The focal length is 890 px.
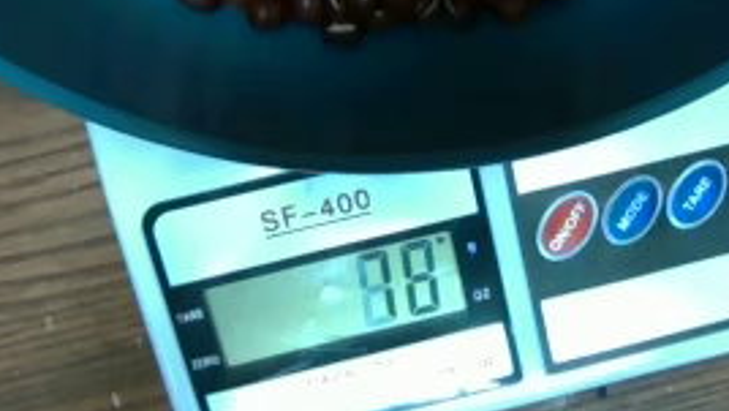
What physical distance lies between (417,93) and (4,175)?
0.111m

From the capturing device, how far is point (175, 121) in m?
0.104

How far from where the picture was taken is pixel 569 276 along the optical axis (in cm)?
18.6

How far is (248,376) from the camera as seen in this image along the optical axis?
190 mm

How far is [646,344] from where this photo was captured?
0.189 metres

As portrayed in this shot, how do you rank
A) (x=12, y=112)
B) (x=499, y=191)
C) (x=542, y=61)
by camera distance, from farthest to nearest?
(x=12, y=112) → (x=499, y=191) → (x=542, y=61)

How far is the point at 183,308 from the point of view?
187 millimetres

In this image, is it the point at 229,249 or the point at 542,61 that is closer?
the point at 542,61

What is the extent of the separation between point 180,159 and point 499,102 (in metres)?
0.081

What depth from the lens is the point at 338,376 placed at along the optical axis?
190mm

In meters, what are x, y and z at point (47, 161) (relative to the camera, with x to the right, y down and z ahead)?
(-0.069, -0.009, 0.204)

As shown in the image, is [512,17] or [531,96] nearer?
[531,96]

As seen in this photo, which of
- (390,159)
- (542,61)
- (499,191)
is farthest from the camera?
(499,191)

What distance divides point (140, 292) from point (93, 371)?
0.032m

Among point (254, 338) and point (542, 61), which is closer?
point (542, 61)

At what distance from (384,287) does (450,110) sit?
0.070m

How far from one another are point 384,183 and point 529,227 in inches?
1.25

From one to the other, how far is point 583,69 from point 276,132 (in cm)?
4.7

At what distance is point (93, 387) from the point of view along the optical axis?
207mm

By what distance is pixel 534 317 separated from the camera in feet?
0.616

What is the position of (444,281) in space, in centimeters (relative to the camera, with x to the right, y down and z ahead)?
(1.7, 1.6, 18.6)

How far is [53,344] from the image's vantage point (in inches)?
8.13

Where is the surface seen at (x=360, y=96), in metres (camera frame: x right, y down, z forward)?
(0.000, -0.016, 0.135)
